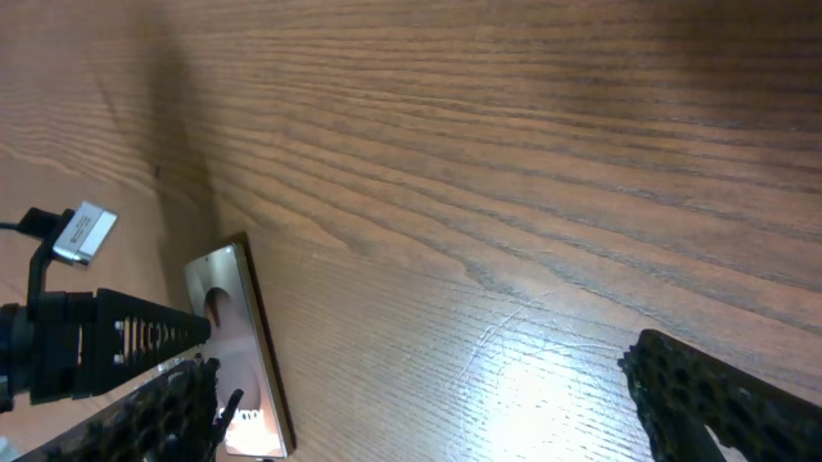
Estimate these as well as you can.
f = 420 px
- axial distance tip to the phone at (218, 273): 204 millimetres
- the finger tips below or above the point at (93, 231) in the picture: below
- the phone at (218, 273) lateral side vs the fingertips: left
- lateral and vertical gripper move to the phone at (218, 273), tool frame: left: 146 millimetres, then down: 94 millimetres
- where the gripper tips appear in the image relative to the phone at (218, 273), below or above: below
